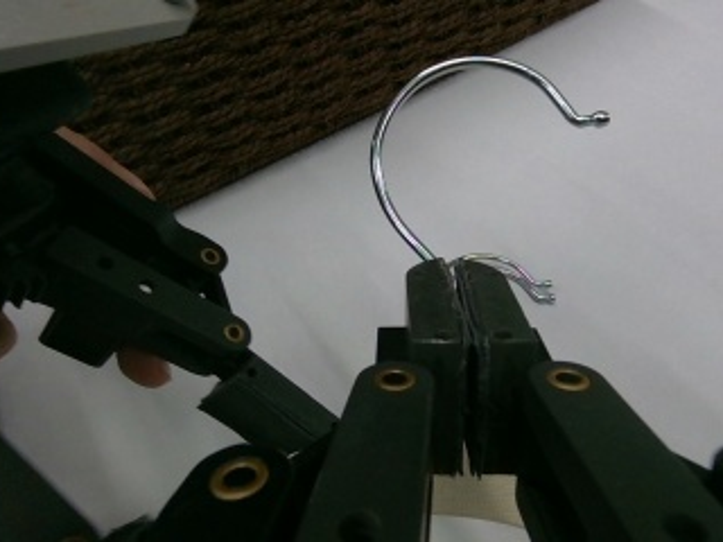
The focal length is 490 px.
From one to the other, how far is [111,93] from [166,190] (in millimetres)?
53

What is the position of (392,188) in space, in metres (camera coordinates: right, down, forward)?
(0.016, -0.043, 0.255)

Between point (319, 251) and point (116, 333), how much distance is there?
121mm

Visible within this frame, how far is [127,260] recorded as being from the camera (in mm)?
121

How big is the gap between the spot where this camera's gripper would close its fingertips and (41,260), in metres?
0.089

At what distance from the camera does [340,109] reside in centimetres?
26.7

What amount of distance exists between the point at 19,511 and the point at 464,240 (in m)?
0.187

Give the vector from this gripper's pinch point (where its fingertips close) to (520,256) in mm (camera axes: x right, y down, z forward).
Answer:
(53, -13, 108)

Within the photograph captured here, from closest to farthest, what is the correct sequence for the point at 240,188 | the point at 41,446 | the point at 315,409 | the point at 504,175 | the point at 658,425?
the point at 315,409 < the point at 658,425 < the point at 41,446 < the point at 504,175 < the point at 240,188

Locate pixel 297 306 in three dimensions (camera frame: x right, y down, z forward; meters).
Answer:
(-0.028, 0.016, 0.225)

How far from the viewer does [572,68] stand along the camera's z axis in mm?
286

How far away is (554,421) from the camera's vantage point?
0.060 metres

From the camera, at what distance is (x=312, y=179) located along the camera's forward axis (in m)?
0.268

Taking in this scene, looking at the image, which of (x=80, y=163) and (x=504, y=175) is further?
(x=504, y=175)

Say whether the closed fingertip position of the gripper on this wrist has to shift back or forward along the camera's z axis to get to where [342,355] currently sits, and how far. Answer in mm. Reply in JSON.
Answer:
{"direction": "forward", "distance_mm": 96}

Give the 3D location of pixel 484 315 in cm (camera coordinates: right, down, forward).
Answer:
(2.1, 0.8, 8.4)

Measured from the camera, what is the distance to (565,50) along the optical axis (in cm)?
29.7

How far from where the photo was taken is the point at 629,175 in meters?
0.234

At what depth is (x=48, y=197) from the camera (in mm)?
116

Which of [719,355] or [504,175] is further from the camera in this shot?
[504,175]

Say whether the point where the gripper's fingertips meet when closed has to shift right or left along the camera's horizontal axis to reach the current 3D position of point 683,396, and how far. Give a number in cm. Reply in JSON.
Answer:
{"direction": "right", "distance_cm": 10.1}

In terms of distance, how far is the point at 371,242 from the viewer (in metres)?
0.238

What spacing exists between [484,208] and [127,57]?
167 millimetres

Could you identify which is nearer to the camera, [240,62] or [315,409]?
[315,409]

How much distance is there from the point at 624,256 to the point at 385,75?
156mm

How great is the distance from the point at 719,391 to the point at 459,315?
148mm

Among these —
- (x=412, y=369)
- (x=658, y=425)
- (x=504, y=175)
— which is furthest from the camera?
(x=504, y=175)
